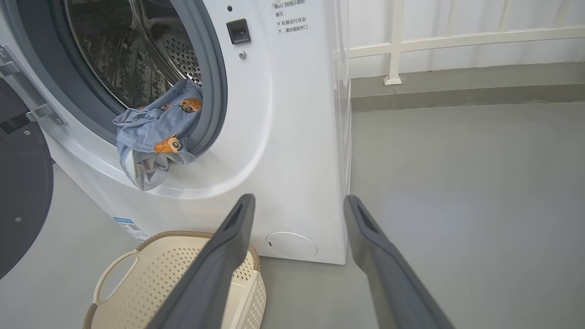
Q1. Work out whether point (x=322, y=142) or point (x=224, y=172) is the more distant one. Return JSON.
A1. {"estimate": "point (x=224, y=172)"}

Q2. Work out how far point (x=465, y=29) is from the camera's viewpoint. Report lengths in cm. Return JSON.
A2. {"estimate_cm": 81.7}

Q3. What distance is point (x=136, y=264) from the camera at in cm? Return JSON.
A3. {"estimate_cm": 44.0}

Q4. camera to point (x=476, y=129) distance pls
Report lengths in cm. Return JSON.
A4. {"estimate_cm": 73.0}

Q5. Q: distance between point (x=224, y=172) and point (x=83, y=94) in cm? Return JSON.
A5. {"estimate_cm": 28.5}

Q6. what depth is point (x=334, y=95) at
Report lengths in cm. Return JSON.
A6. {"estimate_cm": 23.9}

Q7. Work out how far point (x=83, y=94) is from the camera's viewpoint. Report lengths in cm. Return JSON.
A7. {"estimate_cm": 37.4}

